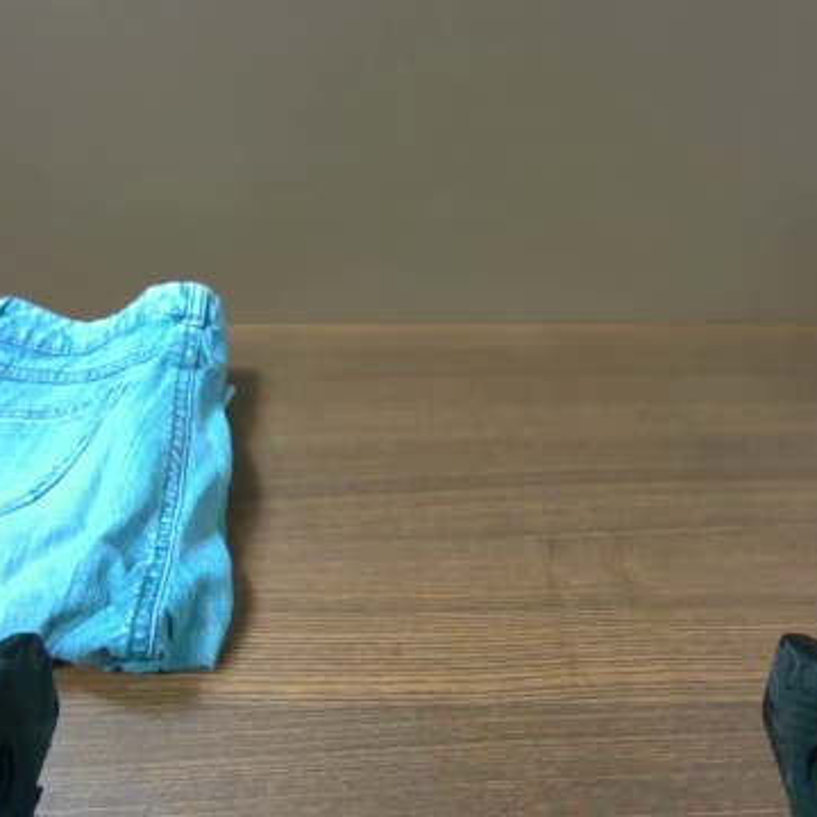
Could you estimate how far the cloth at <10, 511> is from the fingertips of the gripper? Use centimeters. around 31.1 cm
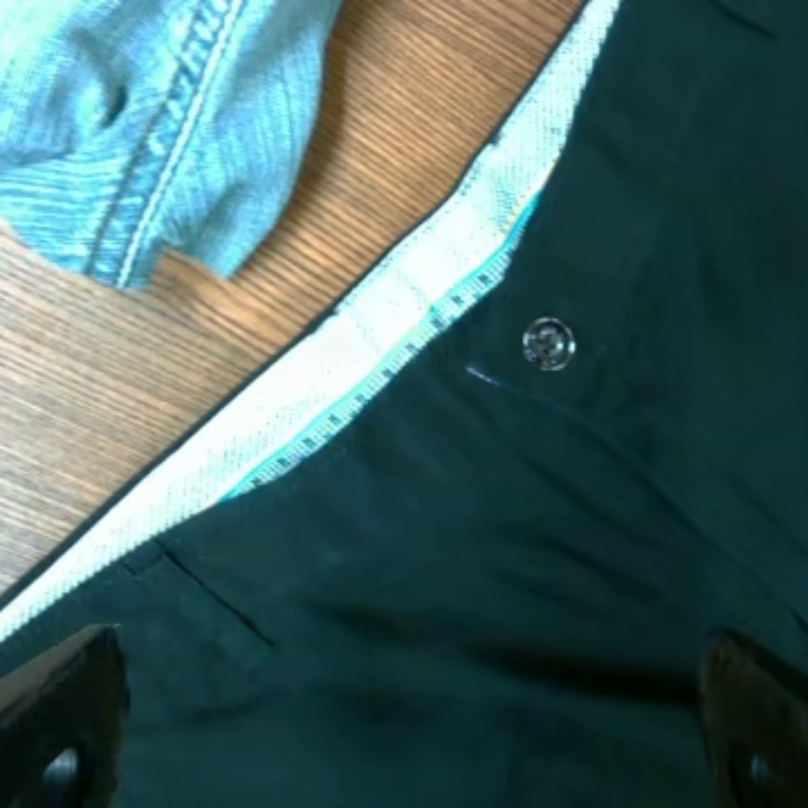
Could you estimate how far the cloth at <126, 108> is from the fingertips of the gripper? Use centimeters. around 13.2 cm
